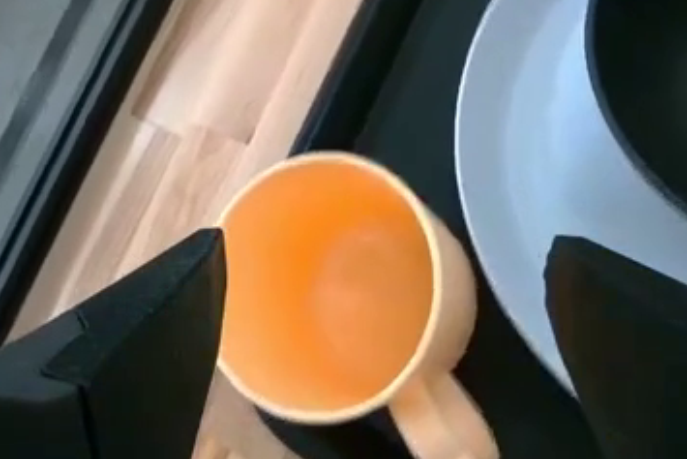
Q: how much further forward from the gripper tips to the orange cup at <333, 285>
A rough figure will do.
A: 6 inches.
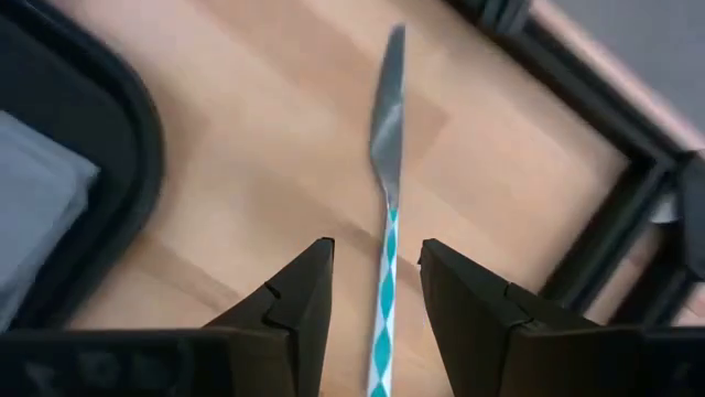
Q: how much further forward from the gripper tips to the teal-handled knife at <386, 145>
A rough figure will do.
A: 5 inches.
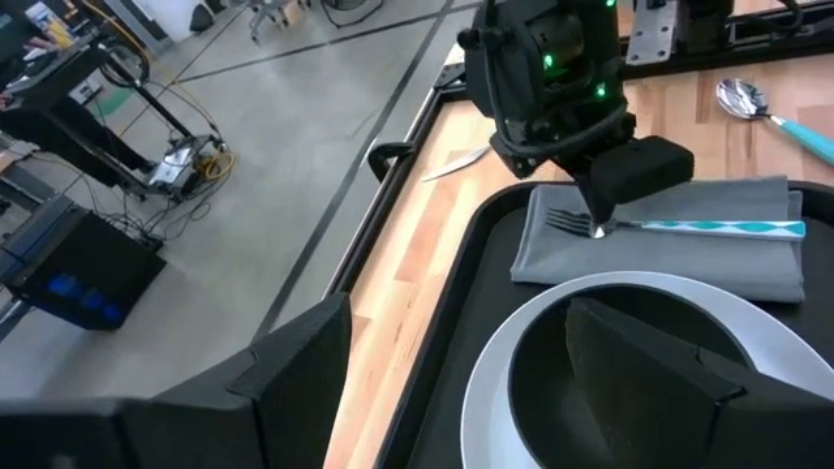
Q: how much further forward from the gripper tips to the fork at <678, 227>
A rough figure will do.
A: 11 inches.
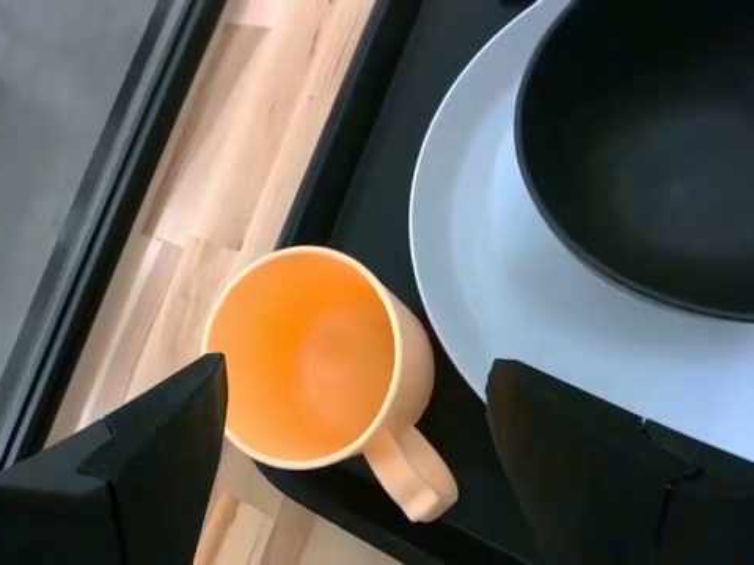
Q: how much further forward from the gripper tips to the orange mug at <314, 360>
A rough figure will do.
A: 6 inches.
